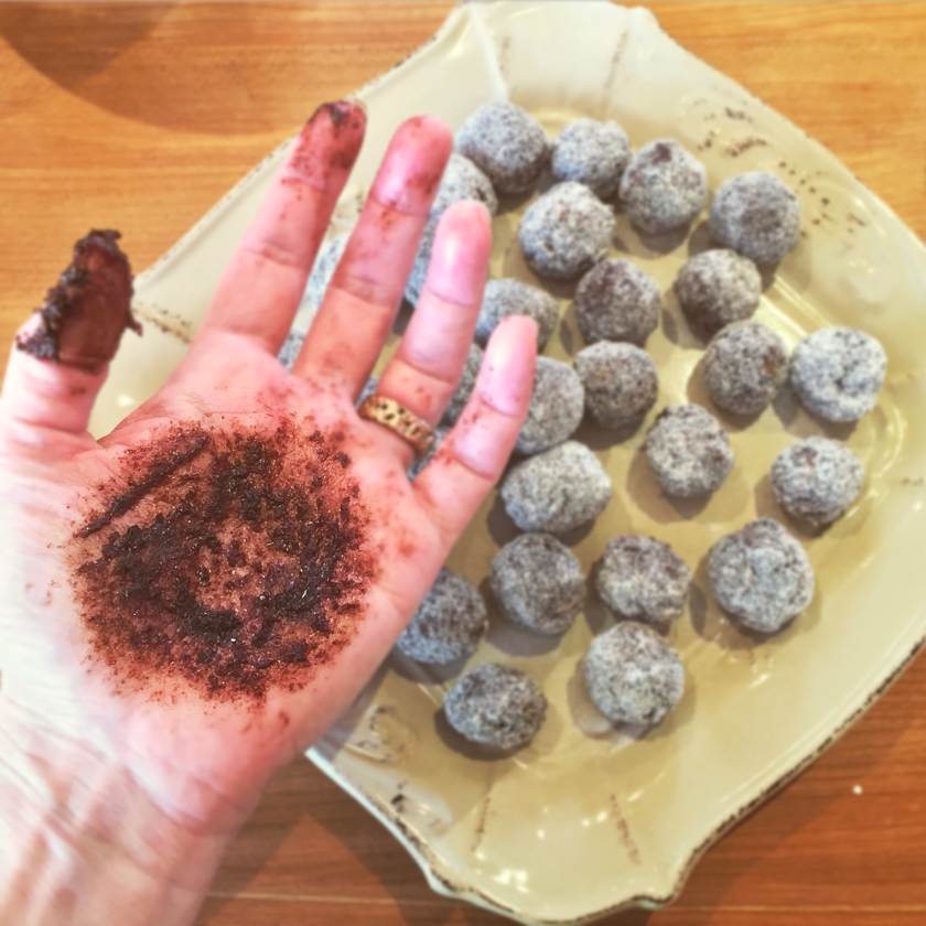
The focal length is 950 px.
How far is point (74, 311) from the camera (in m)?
0.175
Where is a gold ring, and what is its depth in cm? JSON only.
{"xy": [399, 422], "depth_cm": 25.4}
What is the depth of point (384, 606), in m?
0.235
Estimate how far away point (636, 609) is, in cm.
27.4
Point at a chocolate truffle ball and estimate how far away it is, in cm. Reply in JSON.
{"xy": [761, 575], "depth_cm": 27.0}
